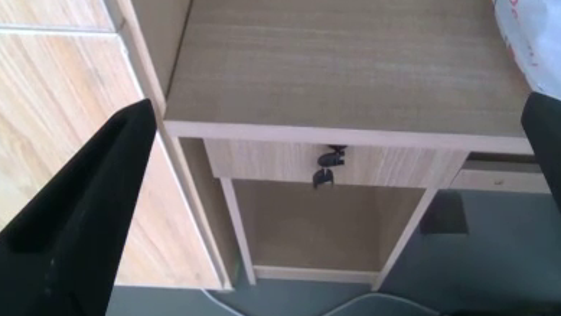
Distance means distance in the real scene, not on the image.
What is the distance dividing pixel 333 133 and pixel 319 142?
1.8cm

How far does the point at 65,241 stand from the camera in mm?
85

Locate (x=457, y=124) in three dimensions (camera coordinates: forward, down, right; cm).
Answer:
(45.6, -3.2, 17.3)

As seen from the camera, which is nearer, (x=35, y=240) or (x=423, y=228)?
(x=35, y=240)

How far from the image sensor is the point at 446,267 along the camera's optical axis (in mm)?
1106

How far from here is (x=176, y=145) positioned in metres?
0.513

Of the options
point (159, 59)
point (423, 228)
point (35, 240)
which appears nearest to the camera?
point (35, 240)

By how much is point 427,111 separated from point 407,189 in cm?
31.1

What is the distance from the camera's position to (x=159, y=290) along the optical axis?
1.088 meters

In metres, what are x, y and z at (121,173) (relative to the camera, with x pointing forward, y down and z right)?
(0.109, 0.004, -0.036)

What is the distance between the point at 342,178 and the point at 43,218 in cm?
48.1

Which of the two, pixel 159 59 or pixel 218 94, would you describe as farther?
pixel 218 94

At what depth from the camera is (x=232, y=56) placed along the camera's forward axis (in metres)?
0.499

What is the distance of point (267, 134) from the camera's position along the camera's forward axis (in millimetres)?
465

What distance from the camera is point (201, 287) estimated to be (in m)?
0.996

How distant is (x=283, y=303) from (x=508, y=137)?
0.742 metres

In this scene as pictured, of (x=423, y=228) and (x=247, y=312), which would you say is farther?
(x=423, y=228)

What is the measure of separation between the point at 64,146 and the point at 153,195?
0.136 m

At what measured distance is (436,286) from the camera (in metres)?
1.086

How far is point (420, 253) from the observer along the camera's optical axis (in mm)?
1124

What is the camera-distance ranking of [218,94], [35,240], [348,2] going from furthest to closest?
[348,2], [218,94], [35,240]

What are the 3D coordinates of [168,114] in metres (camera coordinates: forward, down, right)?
(0.464, -0.042, -0.109)

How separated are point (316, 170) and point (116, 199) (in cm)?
43.0
